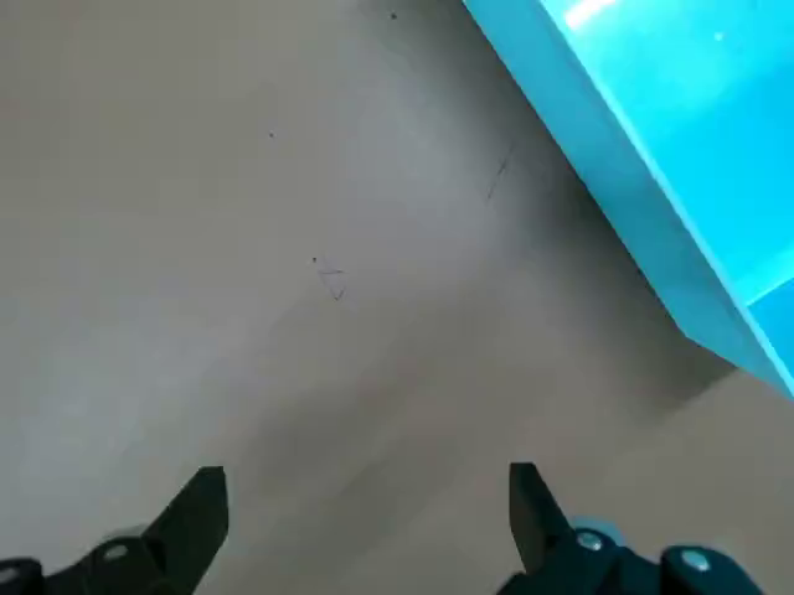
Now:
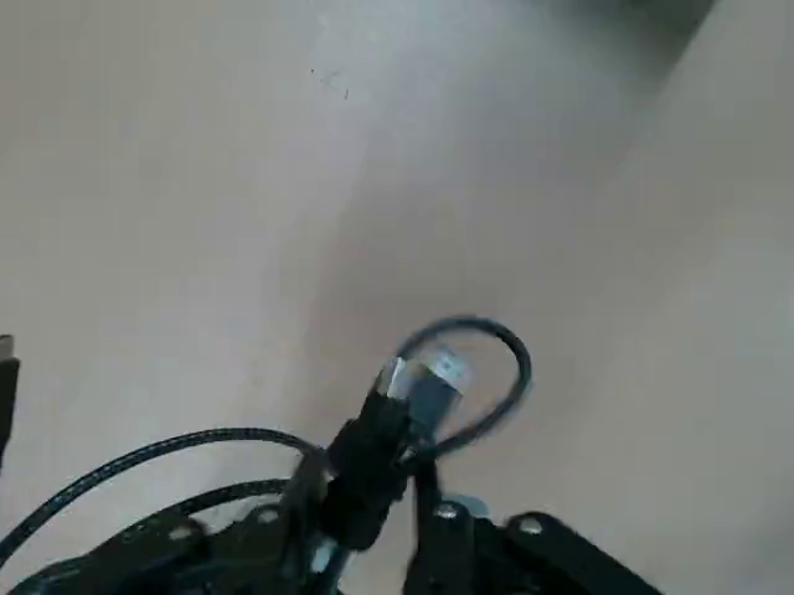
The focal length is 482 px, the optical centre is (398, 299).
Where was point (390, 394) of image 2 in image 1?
moved
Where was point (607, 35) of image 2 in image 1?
[622, 353]
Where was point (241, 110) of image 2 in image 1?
[222, 266]
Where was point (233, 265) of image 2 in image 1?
[147, 410]
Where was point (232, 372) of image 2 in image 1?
[97, 513]
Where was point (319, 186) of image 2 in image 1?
[270, 372]
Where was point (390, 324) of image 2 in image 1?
[284, 535]
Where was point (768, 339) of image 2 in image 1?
out of view
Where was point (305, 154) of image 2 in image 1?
[270, 336]
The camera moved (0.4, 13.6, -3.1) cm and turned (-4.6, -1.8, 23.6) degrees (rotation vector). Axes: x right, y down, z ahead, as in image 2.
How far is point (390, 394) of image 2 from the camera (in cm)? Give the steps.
In image 1: it moved, so can't triangulate
Depth by eye ~ 14.3 cm
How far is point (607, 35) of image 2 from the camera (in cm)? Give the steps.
In image 1: (622, 353)
Lens distortion: small
With the camera's turn undone = (622, 353) rotated by (4.6, 1.8, -23.6) degrees = (636, 217)
Parallax in y = 217 - 35 = 182 px
Pixels from centre = 217 - 299 = -82 px
Depth = (focal length * move down - pixels from centre * move ahead) / parallax = (482 * 13.6 - (-82) * (-3.1)) / 182 = (6555.2 - 254.2) / 182 = 6301 / 182 = 34.6 cm
